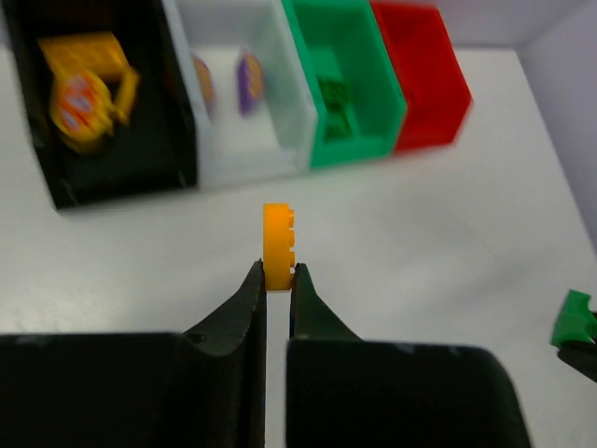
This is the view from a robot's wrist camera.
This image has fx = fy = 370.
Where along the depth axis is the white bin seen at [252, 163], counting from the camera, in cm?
Roughly 36 cm.
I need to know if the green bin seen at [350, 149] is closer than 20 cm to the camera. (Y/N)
N
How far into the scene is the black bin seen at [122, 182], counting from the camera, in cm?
About 31 cm.
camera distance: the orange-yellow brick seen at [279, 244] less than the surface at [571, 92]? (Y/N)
Y
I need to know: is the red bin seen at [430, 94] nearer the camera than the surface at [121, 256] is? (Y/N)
N
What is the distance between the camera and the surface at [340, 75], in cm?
I'd say 49 cm.
